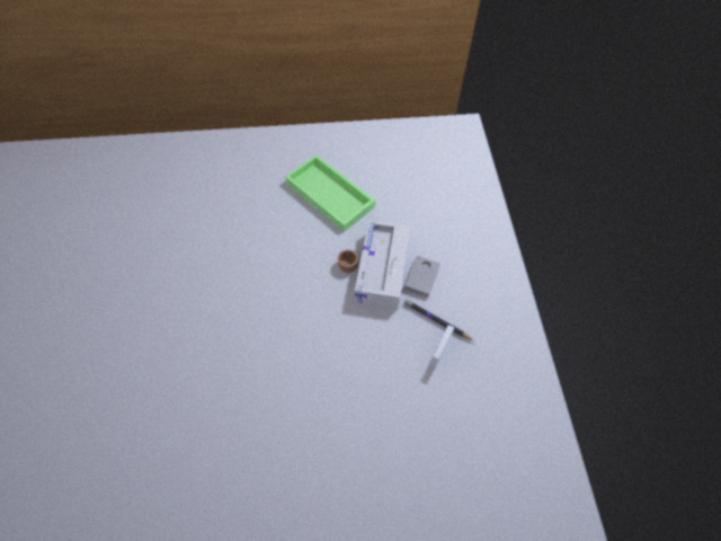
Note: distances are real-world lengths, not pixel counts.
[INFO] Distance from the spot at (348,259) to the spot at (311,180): 17.9 cm
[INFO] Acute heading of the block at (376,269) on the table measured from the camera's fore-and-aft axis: 10°
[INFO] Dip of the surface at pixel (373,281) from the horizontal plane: 0°
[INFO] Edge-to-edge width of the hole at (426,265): 1.5 cm
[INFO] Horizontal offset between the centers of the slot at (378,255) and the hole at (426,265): 7.6 cm
